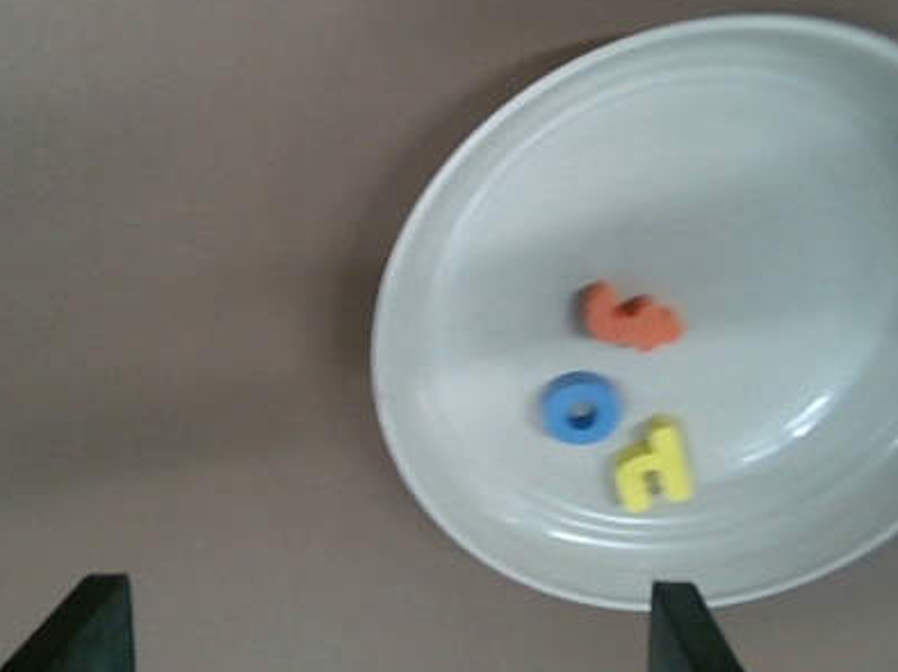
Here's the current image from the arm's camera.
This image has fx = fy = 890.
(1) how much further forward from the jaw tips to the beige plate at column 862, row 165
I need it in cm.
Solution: 10.3 cm along the approach axis.
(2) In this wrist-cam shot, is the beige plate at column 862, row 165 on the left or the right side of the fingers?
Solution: Right, that's it.
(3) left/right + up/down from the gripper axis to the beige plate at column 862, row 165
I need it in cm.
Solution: You'd move 13.1 cm right and 8.2 cm up.
